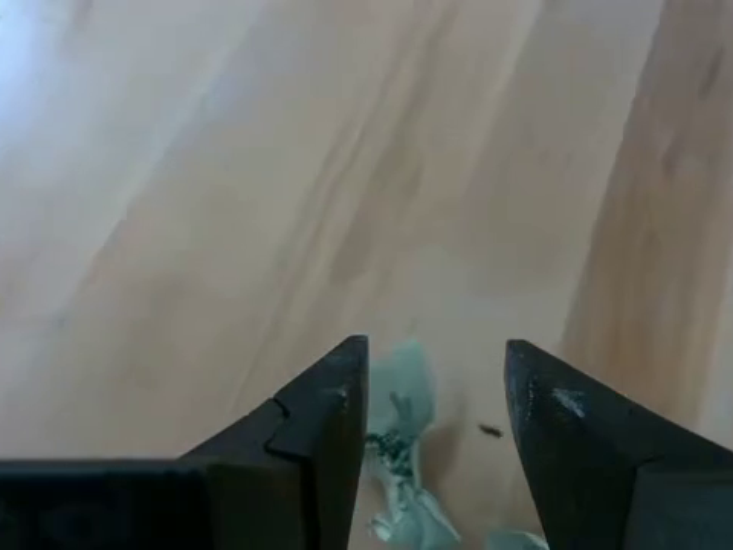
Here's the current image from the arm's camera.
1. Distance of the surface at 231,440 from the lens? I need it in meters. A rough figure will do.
The surface at 231,440 appears at a camera distance of 0.06 meters.
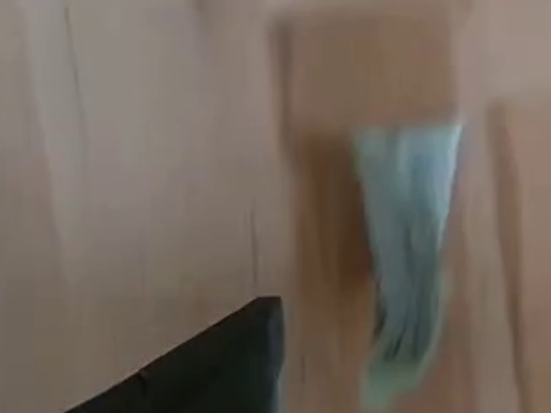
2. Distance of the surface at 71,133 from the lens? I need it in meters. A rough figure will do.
The surface at 71,133 appears at a camera distance of 0.12 meters.
